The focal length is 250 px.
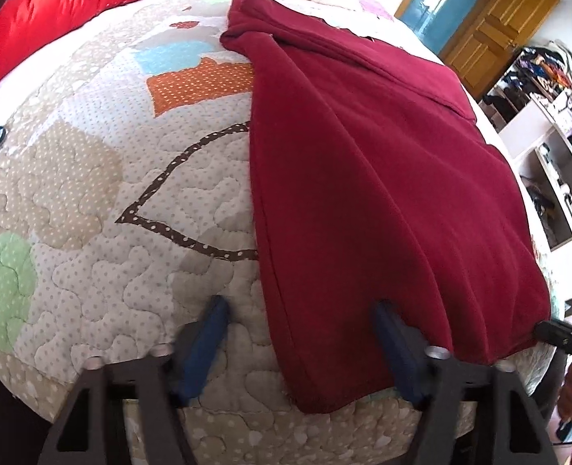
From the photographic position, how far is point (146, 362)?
0.214 feet

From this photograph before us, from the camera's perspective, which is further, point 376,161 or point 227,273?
point 376,161

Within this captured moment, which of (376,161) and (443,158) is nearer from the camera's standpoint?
(376,161)

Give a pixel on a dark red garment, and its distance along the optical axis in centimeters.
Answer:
(364, 179), 12.0 centimeters

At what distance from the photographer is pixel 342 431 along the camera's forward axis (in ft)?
0.322

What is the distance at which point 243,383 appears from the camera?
98 millimetres

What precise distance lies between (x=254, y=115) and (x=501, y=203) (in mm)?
245

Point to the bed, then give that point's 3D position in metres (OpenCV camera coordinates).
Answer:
(98, 203), at (-0.106, -0.017, 0.113)

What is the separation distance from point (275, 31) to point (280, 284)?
0.263m

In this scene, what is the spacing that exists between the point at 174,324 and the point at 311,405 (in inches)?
2.88

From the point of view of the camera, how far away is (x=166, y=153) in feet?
0.446

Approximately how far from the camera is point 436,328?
0.306ft

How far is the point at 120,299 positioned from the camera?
0.098m

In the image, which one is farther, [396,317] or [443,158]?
[443,158]

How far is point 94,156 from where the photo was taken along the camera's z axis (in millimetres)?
124

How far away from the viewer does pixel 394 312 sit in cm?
10.2

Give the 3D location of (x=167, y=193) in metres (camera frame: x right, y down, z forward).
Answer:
(-0.065, -0.022, 0.126)

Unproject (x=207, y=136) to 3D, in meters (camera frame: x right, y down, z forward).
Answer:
(-0.051, -0.061, 0.148)

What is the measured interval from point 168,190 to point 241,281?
0.209 ft
